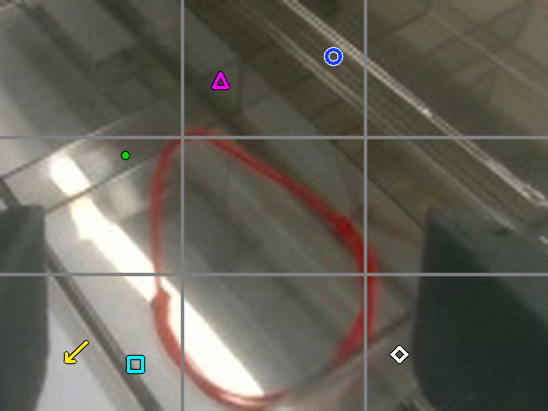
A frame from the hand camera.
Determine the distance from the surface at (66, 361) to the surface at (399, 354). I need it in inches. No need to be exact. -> 5 inches
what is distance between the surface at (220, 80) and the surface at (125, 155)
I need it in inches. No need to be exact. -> 3 inches
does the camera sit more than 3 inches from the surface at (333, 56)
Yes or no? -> Yes
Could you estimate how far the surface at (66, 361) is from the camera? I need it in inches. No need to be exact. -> 9 inches
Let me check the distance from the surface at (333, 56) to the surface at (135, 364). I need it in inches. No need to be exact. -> 5 inches
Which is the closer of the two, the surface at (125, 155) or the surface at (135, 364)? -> The surface at (135, 364)
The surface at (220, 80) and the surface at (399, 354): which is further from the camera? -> The surface at (220, 80)
